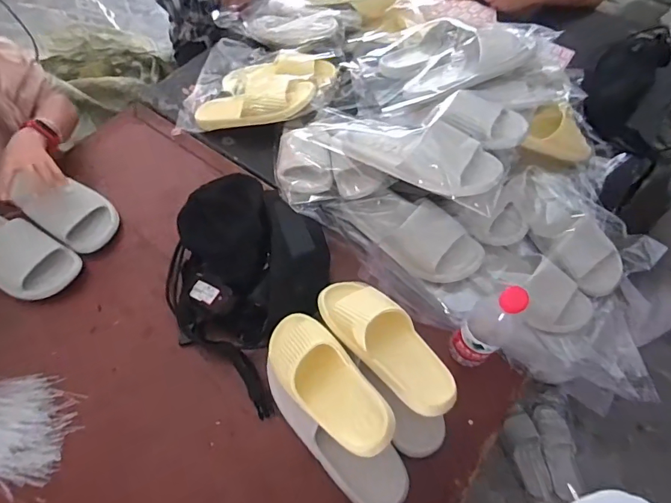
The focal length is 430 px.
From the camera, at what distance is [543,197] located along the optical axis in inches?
31.86

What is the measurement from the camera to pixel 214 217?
0.717m

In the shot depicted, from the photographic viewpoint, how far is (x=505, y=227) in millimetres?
767

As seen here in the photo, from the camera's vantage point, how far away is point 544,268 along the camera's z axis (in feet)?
2.352

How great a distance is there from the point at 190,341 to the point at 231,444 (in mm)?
182

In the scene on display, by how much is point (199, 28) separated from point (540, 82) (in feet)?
3.193

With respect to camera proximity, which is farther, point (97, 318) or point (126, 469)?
point (97, 318)

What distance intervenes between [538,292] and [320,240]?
0.374 m

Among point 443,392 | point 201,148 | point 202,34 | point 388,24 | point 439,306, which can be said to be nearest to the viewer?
point 443,392

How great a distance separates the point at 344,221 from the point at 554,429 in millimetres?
1146

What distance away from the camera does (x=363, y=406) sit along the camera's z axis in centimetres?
57.3

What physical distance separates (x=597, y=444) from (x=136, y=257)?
1.549m

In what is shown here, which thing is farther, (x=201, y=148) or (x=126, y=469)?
(x=201, y=148)

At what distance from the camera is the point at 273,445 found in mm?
651

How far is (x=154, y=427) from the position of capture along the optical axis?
66.8 cm

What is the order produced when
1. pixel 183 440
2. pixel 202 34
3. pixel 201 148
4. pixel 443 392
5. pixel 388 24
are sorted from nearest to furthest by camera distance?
1. pixel 443 392
2. pixel 183 440
3. pixel 201 148
4. pixel 388 24
5. pixel 202 34

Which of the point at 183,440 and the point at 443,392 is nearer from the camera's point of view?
the point at 443,392

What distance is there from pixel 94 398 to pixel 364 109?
2.315 ft

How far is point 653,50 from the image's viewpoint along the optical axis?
3.423ft

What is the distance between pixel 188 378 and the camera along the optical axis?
0.703 metres

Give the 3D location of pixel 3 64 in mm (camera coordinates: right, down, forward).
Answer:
(-661, -371, 860)

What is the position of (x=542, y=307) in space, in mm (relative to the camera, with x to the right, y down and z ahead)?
(342, 93, 716)

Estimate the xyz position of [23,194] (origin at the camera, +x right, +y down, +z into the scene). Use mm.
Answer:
(-532, -97, 738)
